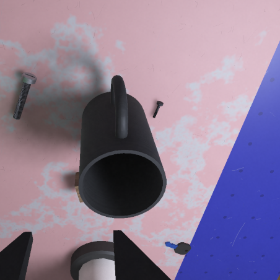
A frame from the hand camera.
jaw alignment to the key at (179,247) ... 0.129 meters to the right, 0.287 meters down.
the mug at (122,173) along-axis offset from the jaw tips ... 0.182 meters.
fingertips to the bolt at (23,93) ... 0.234 meters.
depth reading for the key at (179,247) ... 0.456 meters.
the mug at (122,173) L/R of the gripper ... Right.
